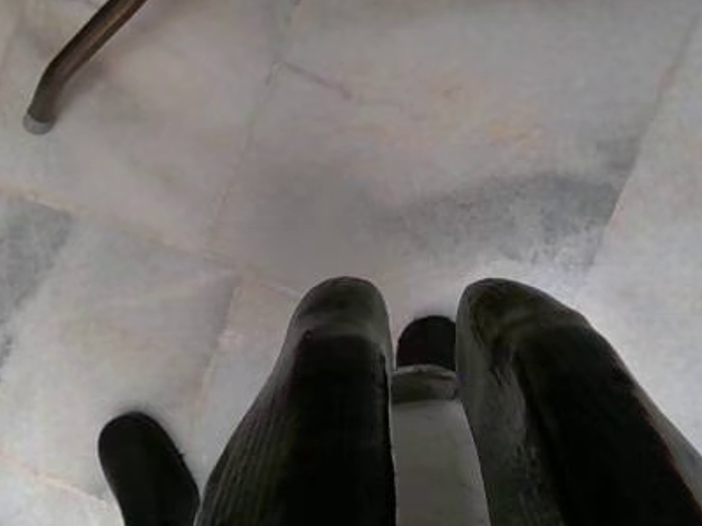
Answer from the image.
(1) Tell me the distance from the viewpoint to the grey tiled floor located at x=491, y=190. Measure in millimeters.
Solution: 633
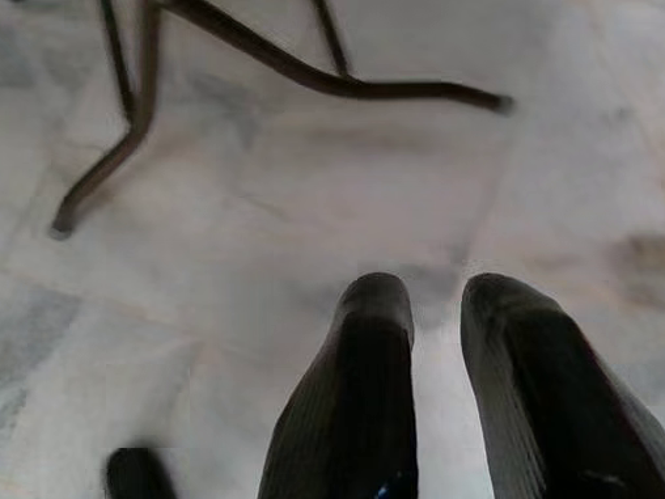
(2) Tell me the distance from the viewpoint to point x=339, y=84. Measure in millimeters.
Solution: 593
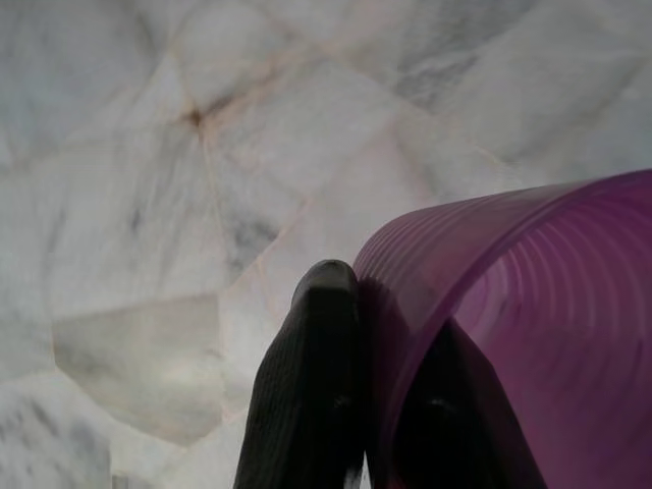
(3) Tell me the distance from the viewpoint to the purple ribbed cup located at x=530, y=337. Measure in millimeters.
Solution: 130
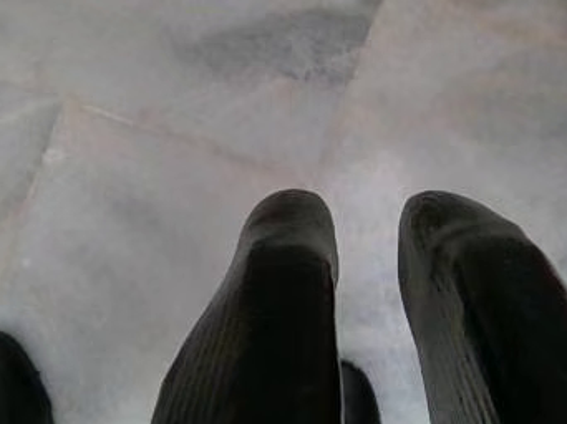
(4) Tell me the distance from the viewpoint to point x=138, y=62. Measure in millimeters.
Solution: 703
